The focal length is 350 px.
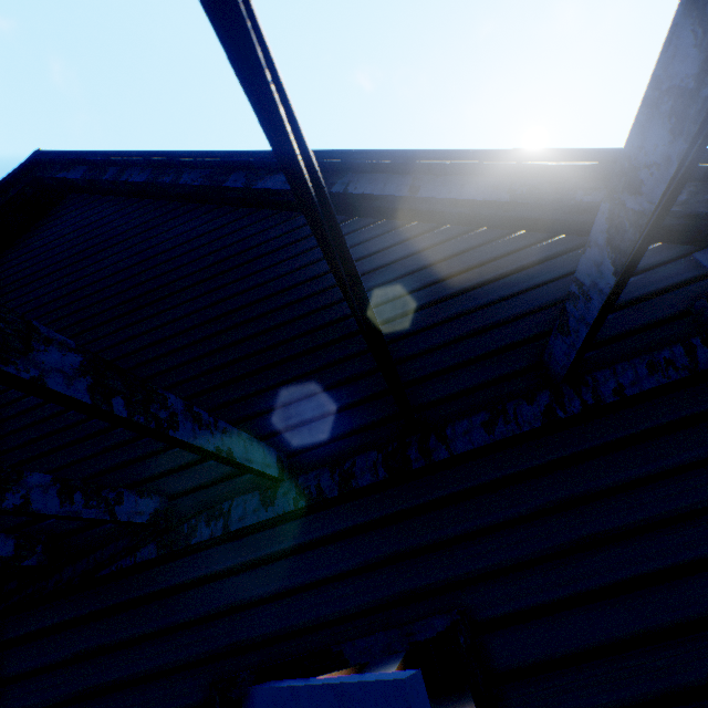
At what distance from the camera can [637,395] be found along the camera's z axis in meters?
1.75

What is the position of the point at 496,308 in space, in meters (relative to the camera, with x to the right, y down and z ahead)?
(0.88, -0.28, 2.19)

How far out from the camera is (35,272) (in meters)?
3.98

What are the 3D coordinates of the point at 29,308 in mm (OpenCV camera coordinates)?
(-3364, -476, 3668)

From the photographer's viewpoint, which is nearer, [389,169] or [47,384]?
[47,384]

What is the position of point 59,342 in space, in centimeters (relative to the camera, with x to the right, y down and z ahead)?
(-78, -3, 93)

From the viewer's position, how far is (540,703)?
134 centimetres

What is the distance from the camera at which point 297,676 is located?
1.58 m

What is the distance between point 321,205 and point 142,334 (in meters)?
2.91

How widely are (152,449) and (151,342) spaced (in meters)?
0.95

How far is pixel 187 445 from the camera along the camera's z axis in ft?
4.29

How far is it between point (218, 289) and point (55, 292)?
81.2 inches

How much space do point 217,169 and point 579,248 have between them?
293cm

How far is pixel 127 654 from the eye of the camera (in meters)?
1.83

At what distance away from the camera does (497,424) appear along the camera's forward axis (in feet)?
5.94

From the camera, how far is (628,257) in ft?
3.39

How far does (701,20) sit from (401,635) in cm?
209

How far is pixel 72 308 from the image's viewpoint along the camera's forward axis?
3.45m

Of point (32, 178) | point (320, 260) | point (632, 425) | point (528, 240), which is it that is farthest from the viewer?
point (32, 178)

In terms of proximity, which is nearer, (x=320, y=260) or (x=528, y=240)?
(x=528, y=240)

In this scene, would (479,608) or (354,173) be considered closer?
(479,608)

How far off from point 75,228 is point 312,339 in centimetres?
377

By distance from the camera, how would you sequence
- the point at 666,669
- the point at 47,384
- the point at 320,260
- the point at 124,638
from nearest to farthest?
the point at 47,384, the point at 666,669, the point at 124,638, the point at 320,260
